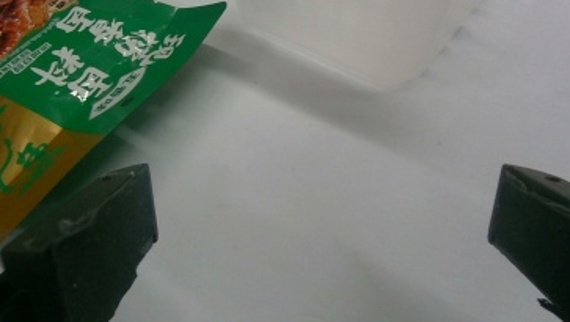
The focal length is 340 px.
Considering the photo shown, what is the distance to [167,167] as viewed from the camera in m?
0.174

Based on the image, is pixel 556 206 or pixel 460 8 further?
pixel 460 8

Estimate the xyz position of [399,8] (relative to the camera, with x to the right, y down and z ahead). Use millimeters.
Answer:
(51, -68, 149)

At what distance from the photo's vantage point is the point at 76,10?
0.226 metres

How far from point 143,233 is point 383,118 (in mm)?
136

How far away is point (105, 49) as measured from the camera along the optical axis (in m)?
0.206

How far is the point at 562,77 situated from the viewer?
7.23 inches

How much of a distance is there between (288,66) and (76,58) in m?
0.127

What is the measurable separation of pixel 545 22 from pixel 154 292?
268mm

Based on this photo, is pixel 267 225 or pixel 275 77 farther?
pixel 275 77

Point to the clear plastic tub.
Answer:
[352, 14]

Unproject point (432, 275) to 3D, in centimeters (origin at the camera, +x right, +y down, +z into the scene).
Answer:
(5.9, 4.6, 13.5)

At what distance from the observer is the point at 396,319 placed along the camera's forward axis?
0.422 ft

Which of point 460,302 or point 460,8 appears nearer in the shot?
point 460,302

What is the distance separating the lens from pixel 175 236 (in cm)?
15.4

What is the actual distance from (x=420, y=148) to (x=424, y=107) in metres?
0.027

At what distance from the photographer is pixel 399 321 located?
0.128 m

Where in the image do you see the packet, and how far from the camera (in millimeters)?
(62, 85), 196 millimeters

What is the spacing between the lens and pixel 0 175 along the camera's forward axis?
0.560ft
